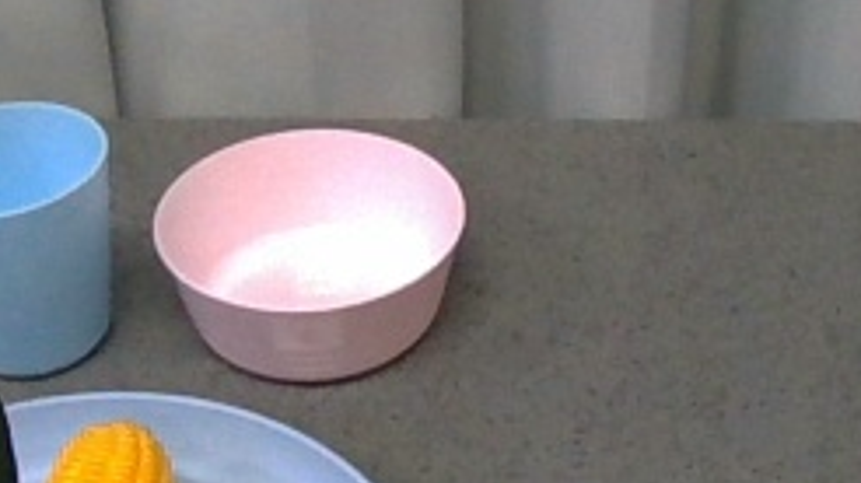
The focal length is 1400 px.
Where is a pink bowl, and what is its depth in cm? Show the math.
Location: (309, 243)
Opposite edges: (162, 255), (453, 255)
Apparent size = 453 − 162 = 291 px
True size ≈ 11.3 cm
Depth = focal length × true size / apparent size = 1400 × 11.3 / 291 = 54.4 cm
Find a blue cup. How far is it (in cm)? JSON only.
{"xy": [12, 274], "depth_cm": 49.3}
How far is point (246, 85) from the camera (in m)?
0.689
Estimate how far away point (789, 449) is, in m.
0.489
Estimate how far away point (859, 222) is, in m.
0.616
